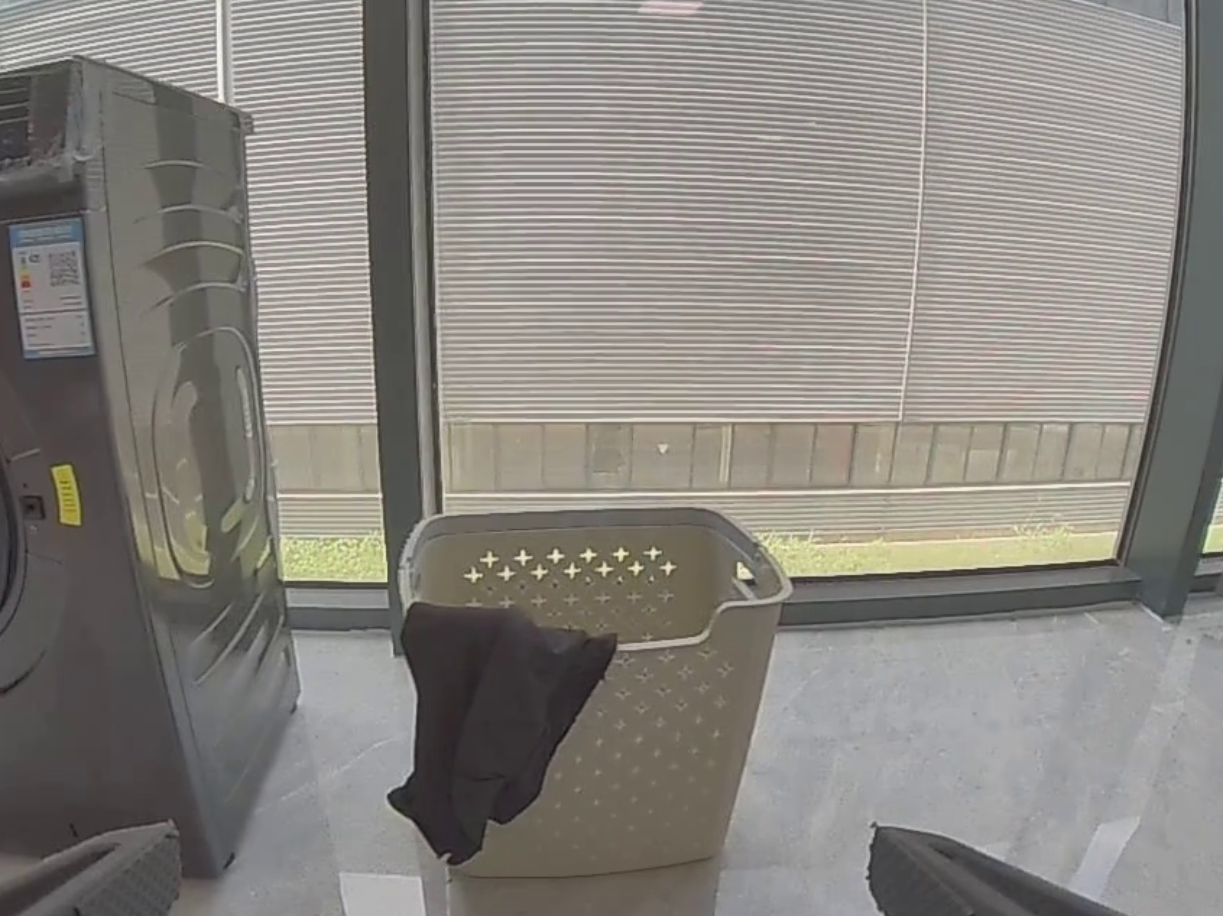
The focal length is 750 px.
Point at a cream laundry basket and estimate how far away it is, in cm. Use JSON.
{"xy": [642, 785], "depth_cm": 73.3}
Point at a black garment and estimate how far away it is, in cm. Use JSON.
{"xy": [508, 685], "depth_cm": 62.9}
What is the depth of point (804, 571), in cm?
132.9
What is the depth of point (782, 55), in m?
1.044
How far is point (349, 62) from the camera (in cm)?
105.6
